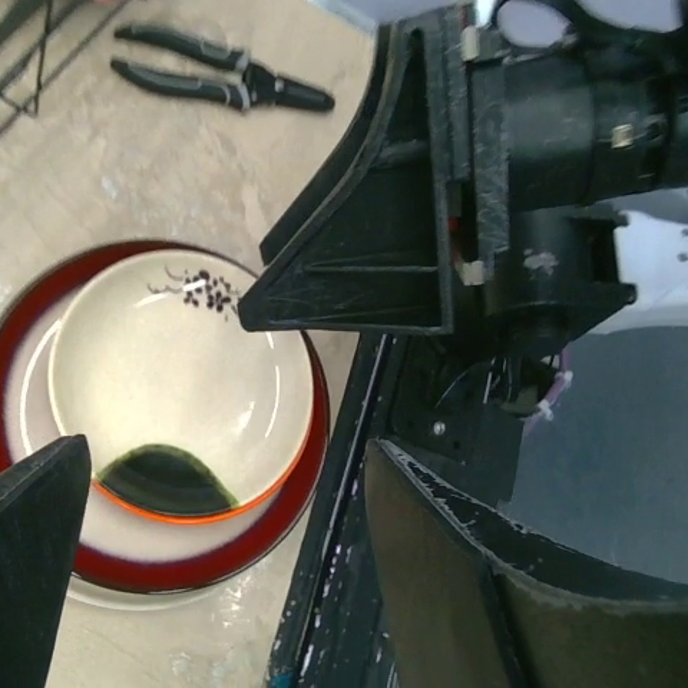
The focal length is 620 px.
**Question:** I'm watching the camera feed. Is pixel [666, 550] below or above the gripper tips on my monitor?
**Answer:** below

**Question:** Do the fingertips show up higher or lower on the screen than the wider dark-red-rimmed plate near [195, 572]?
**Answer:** higher

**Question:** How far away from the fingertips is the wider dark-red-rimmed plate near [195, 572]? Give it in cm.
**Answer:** 20.9

